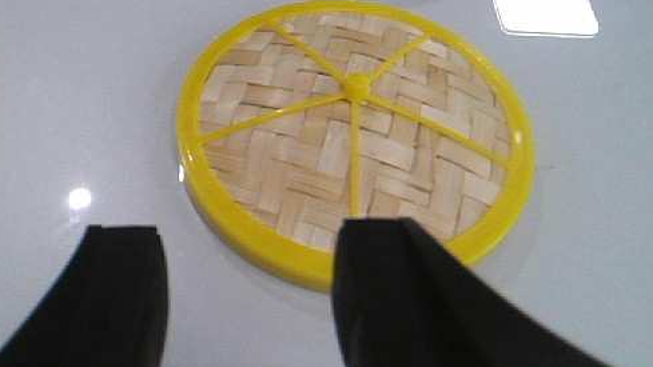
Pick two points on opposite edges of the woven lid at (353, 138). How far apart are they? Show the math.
True size ≈ 21.5 cm
Opposite edges: (186, 169), (522, 108)
Apparent size = √((522 − 186)² + (169 − 108)²) = 341 px
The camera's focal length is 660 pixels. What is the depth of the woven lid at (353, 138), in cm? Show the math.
Distance = focal length × true size ÷ apparent size = 660 × 21.5 ÷ 341 = 41.6 cm
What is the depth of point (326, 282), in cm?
34.5
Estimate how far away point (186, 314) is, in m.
0.35
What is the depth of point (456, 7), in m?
0.51
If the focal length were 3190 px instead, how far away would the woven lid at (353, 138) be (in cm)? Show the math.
Distance = focal length × true size ÷ apparent size = 3190 × 21.5 ÷ 341 = 201.1 cm
